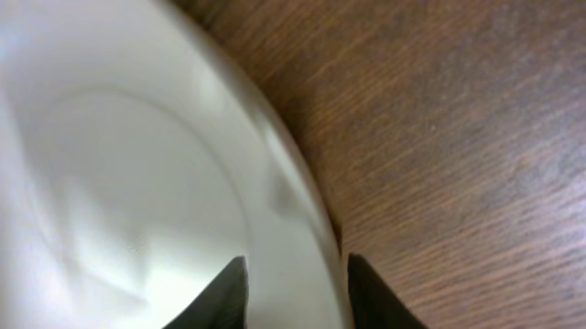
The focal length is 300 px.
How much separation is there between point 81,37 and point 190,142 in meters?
0.051

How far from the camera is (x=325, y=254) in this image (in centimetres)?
10.3

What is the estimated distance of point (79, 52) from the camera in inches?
4.07

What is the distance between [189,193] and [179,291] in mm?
51

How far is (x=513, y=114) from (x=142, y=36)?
0.363 feet

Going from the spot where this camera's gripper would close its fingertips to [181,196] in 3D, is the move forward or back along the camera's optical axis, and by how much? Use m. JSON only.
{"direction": "forward", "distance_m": 0.019}

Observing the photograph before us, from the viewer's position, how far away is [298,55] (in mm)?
86

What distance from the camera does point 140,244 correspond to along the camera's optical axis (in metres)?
0.129

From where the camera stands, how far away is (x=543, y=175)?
0.259 feet

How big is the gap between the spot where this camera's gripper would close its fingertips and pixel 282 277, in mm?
20

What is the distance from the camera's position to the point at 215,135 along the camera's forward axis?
0.100 m

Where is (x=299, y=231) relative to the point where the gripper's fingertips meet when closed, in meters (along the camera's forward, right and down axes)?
(0.009, 0.004, -0.011)

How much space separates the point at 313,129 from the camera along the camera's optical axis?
0.092m

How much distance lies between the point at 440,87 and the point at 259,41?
0.173 feet

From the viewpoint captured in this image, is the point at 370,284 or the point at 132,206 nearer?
the point at 370,284

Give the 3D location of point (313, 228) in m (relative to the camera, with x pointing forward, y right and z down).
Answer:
(0.102, 0.008, 0.022)

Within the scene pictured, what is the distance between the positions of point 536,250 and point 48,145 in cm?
18.1

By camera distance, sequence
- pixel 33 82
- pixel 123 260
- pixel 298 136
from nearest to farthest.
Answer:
pixel 298 136
pixel 33 82
pixel 123 260

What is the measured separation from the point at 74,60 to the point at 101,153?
35mm

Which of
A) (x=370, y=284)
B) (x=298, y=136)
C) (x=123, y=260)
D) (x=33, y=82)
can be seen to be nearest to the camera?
(x=370, y=284)

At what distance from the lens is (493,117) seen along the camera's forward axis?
78 mm

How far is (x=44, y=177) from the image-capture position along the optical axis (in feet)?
0.433

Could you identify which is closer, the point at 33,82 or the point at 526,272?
the point at 526,272

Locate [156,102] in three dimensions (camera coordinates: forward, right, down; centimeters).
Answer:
(10.2, -4.6, -2.1)

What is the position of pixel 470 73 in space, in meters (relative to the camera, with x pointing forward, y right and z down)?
(0.076, 0.047, -0.023)

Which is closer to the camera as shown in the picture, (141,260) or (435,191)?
(435,191)

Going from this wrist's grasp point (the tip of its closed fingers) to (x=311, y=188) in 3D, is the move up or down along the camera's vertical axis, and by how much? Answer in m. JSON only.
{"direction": "up", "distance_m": 0.027}
